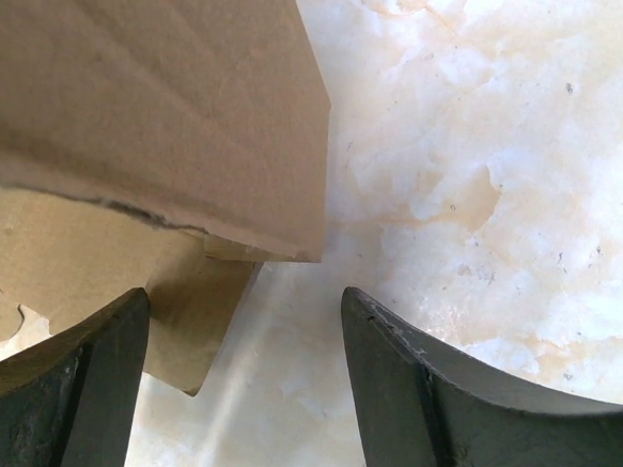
<question>I want to know how far the surface at (204, 262) is from the camera. No need to be exact.</question>
<answer>about 15 cm</answer>
<question>Which one is more in the foreground, the surface at (446, 414) or the surface at (557, 165)?</question>
<answer>the surface at (446, 414)</answer>
<question>Depth of the surface at (580, 362) from the viewer? No need to be exact.</question>
<answer>about 15 cm</answer>
